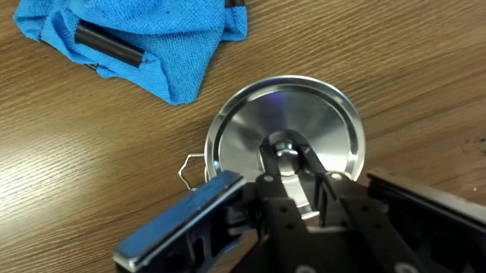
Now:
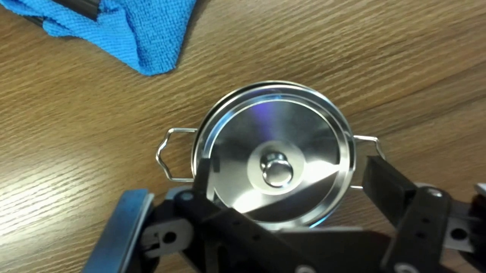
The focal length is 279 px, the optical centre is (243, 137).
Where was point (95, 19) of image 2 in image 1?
[137, 67]
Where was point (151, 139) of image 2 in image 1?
[176, 150]
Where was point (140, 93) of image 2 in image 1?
[169, 117]
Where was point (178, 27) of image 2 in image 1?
[200, 72]
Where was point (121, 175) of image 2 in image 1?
[153, 176]
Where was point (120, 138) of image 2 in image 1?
[153, 150]
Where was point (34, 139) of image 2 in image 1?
[86, 151]
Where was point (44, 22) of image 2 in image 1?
[98, 68]
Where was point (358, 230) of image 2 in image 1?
on the gripper
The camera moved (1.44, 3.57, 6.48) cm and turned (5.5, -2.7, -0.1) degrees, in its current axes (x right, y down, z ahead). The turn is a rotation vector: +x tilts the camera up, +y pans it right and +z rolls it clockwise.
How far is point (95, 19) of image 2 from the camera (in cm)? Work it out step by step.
Same point in image 1: (137, 67)
Lens distortion: small
With the camera's turn undone = (137, 67) rotated by (-5.5, 2.7, 0.1) degrees = (154, 96)
Shift in y = 96 - 19 = 77 px
Pixels from centre = 96 - 137 = -41 px
Depth = (focal length · move down - pixels from centre · move ahead) / shift = (279 · 3.57 - (-41) · 6.48) / 77 = (996.03 - (-265.68)) / 77 = 1261.71 / 77 = 16.4 cm
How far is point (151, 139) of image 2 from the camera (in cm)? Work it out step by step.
Same point in image 1: (176, 150)
Lens distortion: small
With the camera's turn undone = (176, 150) rotated by (-5.5, 2.7, 0.1) degrees = (189, 177)
Shift in x = 189 - 151 = 38 px
Pixels from centre = 189 - 243 = -54 px
Depth = (focal length · move right - pixels from centre · move ahead) / shift = (279 · 1.44 - (-54) · 6.48) / 38 = (401.76 - (-349.92)) / 38 = 751.68 / 38 = 19.8 cm
